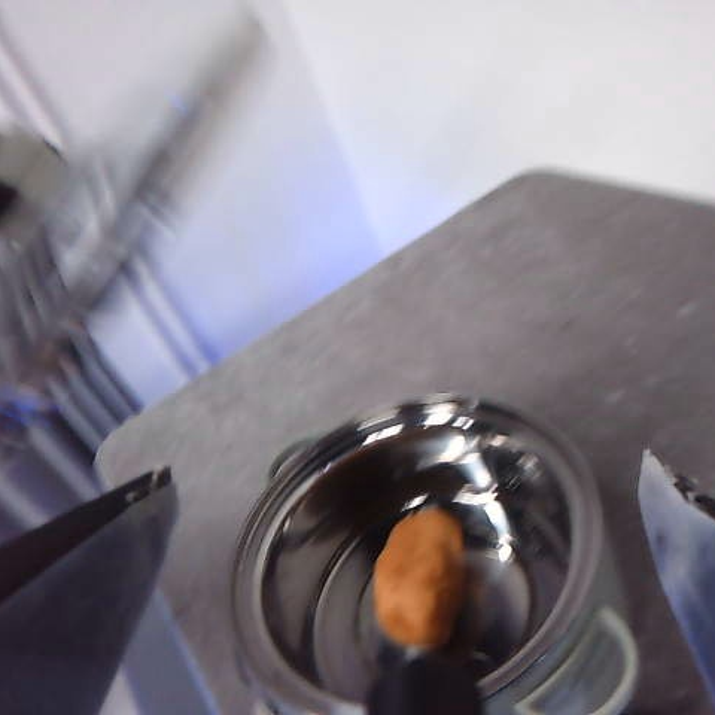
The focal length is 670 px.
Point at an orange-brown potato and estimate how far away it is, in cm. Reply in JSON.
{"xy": [420, 565], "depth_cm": 43.6}
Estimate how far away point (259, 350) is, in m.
0.88
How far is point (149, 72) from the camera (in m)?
1.26
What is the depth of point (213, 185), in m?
1.43
